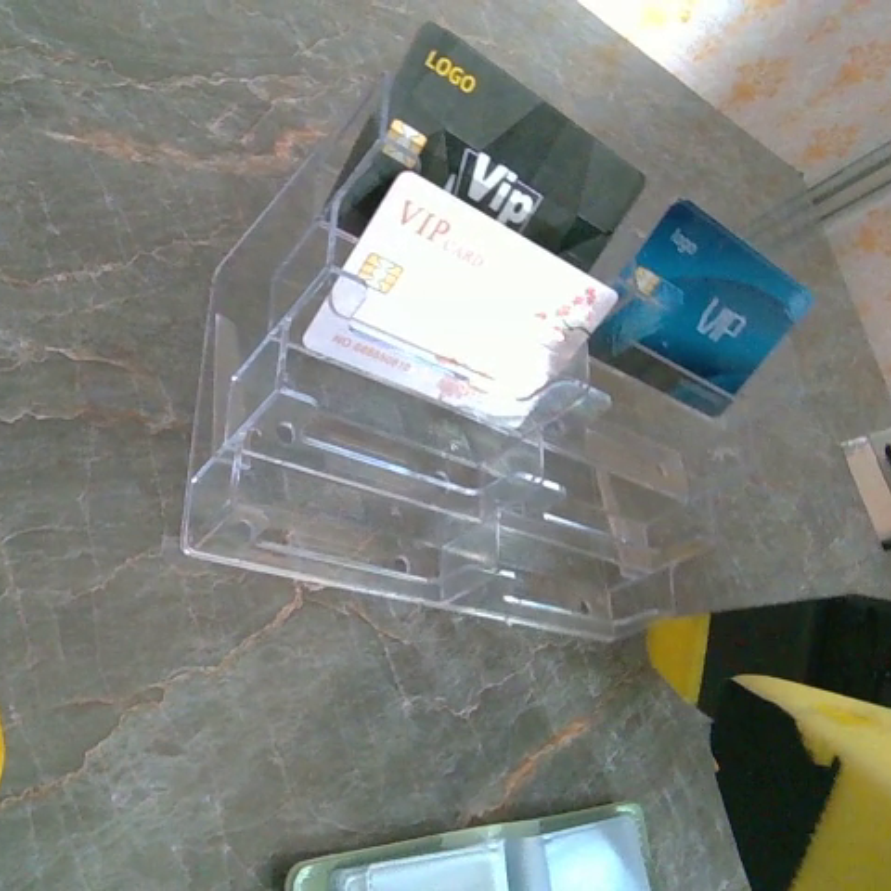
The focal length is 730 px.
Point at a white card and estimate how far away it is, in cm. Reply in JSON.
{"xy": [453, 297], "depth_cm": 19.9}
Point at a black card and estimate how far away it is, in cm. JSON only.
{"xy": [500, 158], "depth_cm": 19.1}
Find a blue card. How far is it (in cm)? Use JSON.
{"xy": [704, 307], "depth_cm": 25.2}
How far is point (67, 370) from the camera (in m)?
0.211
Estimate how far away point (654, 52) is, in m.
0.611
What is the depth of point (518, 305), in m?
0.204
